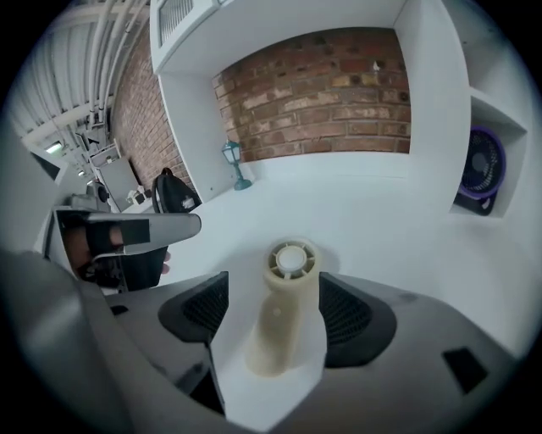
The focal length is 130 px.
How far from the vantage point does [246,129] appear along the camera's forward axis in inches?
21.46

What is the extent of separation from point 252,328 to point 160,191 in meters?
0.898

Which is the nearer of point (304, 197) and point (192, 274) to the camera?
point (192, 274)

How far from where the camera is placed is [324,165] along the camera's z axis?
430 millimetres

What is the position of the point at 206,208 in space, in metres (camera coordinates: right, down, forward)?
(-0.234, -0.011, 0.422)

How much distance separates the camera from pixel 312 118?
42.0 cm

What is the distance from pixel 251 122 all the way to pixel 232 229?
0.504 meters

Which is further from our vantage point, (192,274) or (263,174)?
(263,174)

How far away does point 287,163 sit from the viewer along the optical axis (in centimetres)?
48.7

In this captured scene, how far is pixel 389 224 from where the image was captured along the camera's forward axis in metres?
0.191

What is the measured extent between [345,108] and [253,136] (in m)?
0.407

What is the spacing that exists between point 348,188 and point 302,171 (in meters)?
0.199

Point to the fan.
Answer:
(283, 317)

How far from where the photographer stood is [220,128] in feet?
1.582

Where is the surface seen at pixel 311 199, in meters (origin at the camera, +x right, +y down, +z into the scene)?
(0.100, -0.032, 0.325)

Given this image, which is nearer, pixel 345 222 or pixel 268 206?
pixel 345 222

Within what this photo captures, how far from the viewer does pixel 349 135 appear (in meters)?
0.400

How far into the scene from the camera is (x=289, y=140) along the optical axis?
0.506 metres
